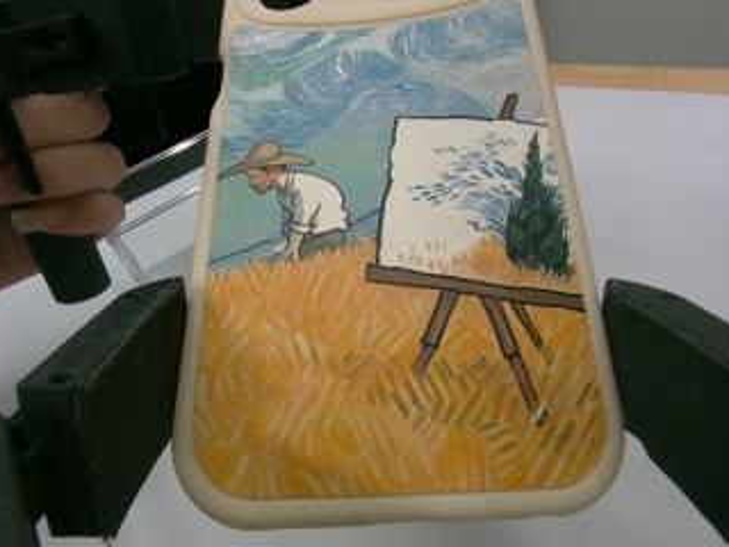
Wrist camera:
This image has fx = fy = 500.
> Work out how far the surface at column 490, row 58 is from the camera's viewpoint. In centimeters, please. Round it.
That's 10 centimeters.
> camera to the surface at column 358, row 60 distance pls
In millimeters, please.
Close to 103 millimeters.
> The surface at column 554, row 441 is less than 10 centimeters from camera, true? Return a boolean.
True
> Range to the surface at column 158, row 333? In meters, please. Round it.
That's 0.08 meters.
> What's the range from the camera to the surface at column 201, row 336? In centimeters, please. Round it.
It's roughly 8 centimeters from the lens.
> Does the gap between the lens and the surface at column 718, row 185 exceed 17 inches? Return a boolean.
False
